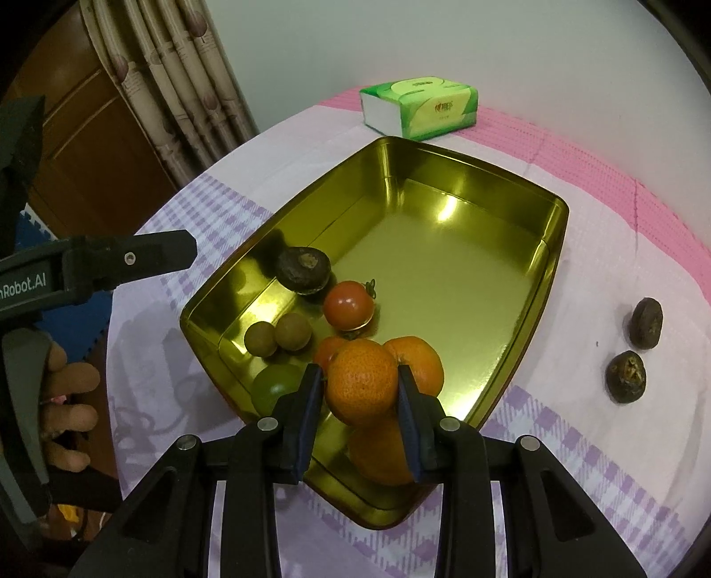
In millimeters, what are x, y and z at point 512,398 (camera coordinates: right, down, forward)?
(97, 60, 143)

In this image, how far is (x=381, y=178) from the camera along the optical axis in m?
0.251

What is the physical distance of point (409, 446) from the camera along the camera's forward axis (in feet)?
0.264

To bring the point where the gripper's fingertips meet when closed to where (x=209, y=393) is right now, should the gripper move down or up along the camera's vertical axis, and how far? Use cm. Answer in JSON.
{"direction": "down", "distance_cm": 3.5}

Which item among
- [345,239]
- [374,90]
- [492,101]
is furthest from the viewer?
[492,101]

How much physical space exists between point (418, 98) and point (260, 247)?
25.0 cm

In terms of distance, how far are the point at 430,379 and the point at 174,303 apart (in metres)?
0.247

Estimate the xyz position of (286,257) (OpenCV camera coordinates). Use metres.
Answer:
(-0.048, -0.030, 0.182)

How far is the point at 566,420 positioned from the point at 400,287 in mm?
153

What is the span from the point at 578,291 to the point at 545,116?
0.321 m

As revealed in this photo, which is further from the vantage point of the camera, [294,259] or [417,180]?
[417,180]

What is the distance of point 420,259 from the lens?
20.4 centimetres

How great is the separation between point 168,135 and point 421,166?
3.344ft

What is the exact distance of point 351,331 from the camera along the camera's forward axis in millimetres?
182

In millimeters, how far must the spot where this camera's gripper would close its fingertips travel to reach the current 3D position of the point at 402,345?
29

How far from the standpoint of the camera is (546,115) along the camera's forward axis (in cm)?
27.2

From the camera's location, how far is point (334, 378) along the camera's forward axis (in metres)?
0.107

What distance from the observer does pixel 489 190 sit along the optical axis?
20.1 cm

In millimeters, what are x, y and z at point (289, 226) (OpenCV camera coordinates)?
(-51, -56, 197)

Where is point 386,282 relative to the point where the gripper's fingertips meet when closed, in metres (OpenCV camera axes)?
(0.021, -0.050, 0.070)

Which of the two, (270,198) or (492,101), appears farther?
(492,101)

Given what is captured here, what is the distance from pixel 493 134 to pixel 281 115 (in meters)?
0.768

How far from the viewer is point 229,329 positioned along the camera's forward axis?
19.2 centimetres

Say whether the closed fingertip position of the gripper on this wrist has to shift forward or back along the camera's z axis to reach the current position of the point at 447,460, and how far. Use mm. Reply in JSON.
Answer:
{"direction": "back", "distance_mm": 62}

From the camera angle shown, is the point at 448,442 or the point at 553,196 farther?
the point at 553,196

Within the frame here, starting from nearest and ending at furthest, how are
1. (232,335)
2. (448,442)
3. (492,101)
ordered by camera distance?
1. (448,442)
2. (232,335)
3. (492,101)

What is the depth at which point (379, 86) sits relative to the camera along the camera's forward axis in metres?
0.279
